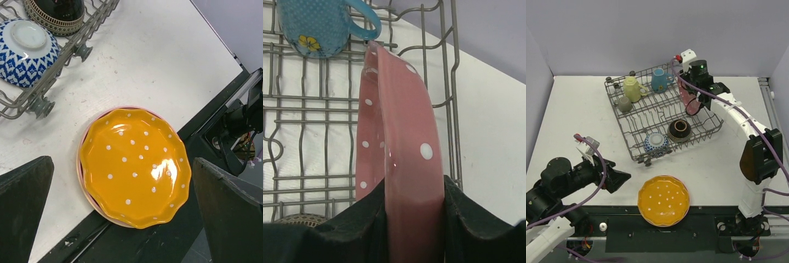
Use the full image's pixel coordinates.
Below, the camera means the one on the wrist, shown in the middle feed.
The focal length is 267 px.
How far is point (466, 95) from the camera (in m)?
0.42
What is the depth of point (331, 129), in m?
0.34
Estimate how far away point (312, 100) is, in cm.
34.3
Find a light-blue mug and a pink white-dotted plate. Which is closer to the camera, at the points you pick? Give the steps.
Light-blue mug: pixel (320, 25), depth: about 28.5 cm
Pink white-dotted plate: pixel (405, 144), depth: about 10.0 cm
Compare the depths: 10.0 < 28.5
Closer: pink white-dotted plate
